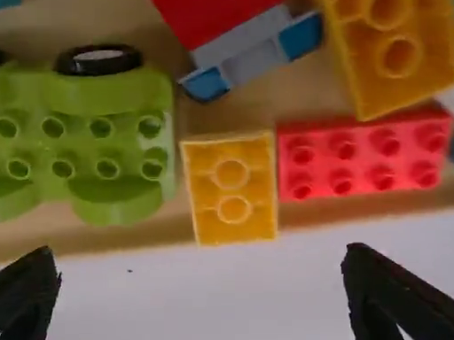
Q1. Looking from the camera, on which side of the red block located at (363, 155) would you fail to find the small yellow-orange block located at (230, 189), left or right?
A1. right

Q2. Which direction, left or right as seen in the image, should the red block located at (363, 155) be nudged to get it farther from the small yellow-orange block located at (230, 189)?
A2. right

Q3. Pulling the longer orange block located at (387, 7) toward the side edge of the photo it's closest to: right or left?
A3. right

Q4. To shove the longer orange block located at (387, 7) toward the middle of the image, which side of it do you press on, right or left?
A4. right

